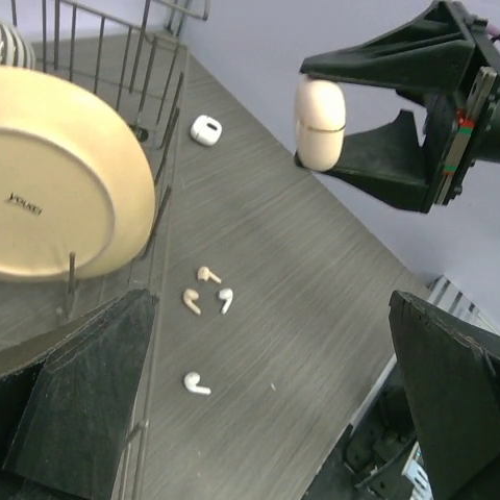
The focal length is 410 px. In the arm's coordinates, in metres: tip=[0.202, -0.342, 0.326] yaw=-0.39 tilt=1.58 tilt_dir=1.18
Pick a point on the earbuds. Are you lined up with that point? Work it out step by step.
Earbuds: at (225, 300)
Going straight down, the gripper lands at: (125, 474)
Gap right in the picture ≈ 0.076 m
Gap up in the picture ≈ 0.200 m
Picture right, in the arm's axes = (cos(yaw), sin(yaw)) = (cos(-0.39), sin(-0.39)) = (0.925, -0.380)
Picture up, in the arm's axes = (-sin(yaw), cos(yaw)) = (0.380, 0.925)
Move = gap right × picture right + gap up × picture up = 0.076 × (0.925, -0.380) + 0.200 × (0.380, 0.925) = (0.146, 0.156) m
Goal = tip + move = (0.202, -0.342) + (0.146, 0.156) = (0.348, -0.186) m
Distance to move = √(0.146² + 0.156²) = 0.214 m
Lined up (within 0.02 m)? 0.214 ≥ 0.02, so no
